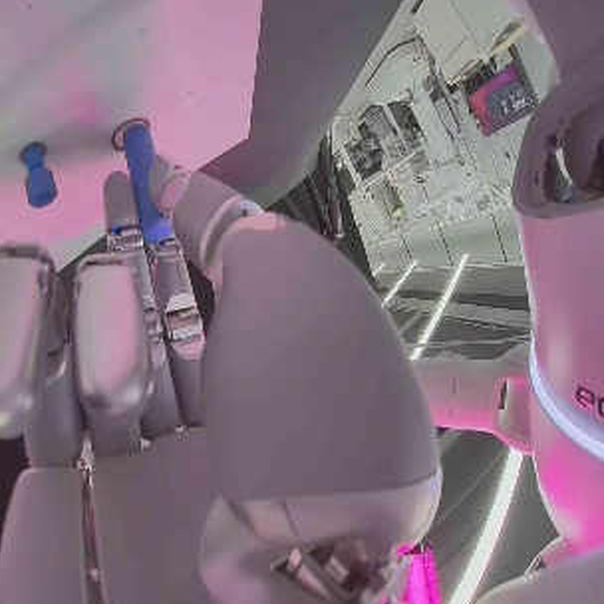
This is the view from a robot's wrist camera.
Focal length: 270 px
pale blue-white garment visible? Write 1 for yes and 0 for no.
0
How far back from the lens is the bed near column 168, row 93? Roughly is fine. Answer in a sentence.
I'd need a view that shows the bed, and this one doesn't.
distance from camera to the slim blue plastic peg near column 140, row 183? Roughly is fine. Answer in a sentence.
From the viewpoint of this photo, the slim blue plastic peg near column 140, row 183 is 10 centimetres away.
